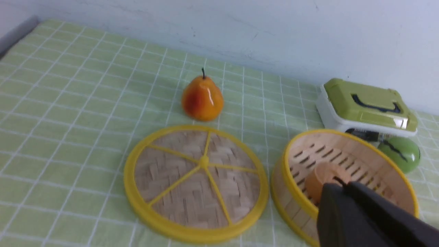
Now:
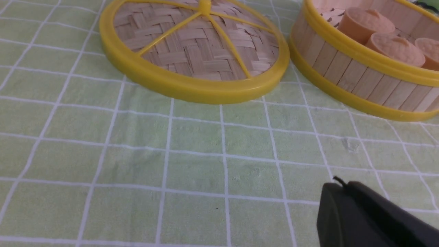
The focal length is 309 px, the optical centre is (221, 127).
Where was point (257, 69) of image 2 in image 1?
[237, 215]
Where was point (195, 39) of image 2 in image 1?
[193, 191]
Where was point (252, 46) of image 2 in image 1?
[237, 193]
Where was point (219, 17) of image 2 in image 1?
[215, 168]
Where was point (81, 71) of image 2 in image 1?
[106, 214]
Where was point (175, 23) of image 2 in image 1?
[179, 176]
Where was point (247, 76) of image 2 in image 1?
[228, 223]
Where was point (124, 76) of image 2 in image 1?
[136, 219]
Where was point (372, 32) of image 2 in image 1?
hidden
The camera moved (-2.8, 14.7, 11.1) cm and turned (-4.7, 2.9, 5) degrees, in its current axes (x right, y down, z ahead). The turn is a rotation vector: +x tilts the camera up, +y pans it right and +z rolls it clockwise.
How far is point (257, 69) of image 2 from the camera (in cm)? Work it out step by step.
In image 1: (237, 215)
Lens distortion: small
With the camera's turn undone = (237, 215) rotated by (4.7, -2.9, -5) degrees = (228, 187)
Parallax in y = 187 − 69 = 118 px
Pixels from centre = 187 − 127 = 60 px
Depth = (focal length × move down − pixels from centre × move ahead) / parallax = (309 × 14.7 − 60 × 11.1) / 118 = (4542.3 − 666) / 118 = 3876.3 / 118 = 32.9 cm
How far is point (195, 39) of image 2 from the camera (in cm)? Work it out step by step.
In image 1: (193, 191)
Lens distortion: small
With the camera's turn undone = (193, 191) rotated by (4.7, -2.9, -5) degrees = (182, 168)
Parallax in y = 168 − 39 = 129 px
Pixels from centre = 168 − 127 = 41 px
Depth = (focal length × move down − pixels from centre × move ahead) / parallax = (309 × 14.7 − 41 × 11.1) / 129 = (4542.3 − 455.1) / 129 = 4087.2 / 129 = 31.7 cm
